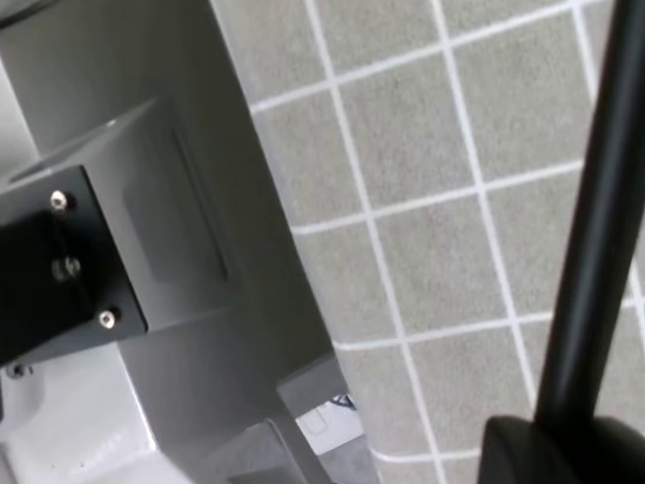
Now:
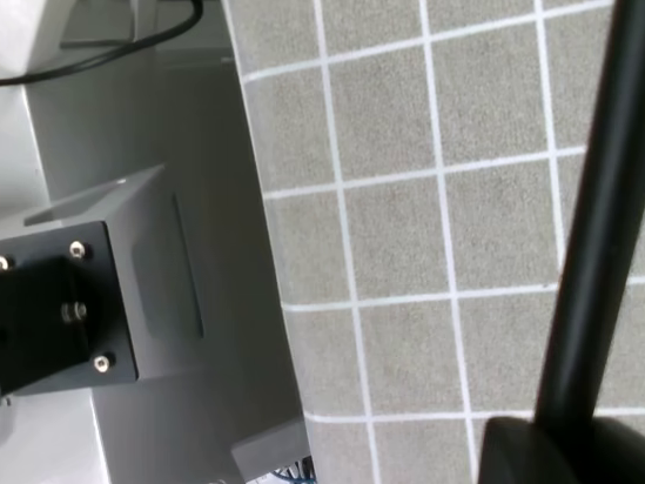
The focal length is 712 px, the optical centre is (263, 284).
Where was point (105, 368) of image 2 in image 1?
[111, 323]
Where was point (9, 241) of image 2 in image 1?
out of view
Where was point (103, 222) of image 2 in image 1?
[82, 166]
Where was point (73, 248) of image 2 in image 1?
[54, 200]
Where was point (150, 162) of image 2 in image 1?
[144, 98]
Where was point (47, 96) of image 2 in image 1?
[17, 43]
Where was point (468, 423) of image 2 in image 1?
[515, 330]
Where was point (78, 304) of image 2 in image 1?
[69, 260]
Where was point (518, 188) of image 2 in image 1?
[542, 49]
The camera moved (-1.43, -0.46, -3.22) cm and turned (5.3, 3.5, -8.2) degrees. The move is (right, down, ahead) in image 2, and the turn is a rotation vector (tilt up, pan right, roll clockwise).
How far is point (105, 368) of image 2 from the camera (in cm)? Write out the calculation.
Match in image 1: (111, 323)
Lens distortion: small
With the camera's turn undone = (111, 323) rotated by (-5.3, -3.5, 8.2) degrees = (55, 365)
Shift in x = 55 − 105 = -50 px
Pixels from centre = 55 − 263 = -208 px
Depth = (focal length × move right − pixels from centre × move ahead) / shift = (712 × (-1.43) − (-208) × (-3.22)) / (-50) = (-1018.16 − 669.76) / (-50) = -1687.92 / (-50) = 33.8 cm
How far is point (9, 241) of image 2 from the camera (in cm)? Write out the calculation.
Match in image 1: out of view, so can't triangulate
Depth by eye ≈ 34.3 cm
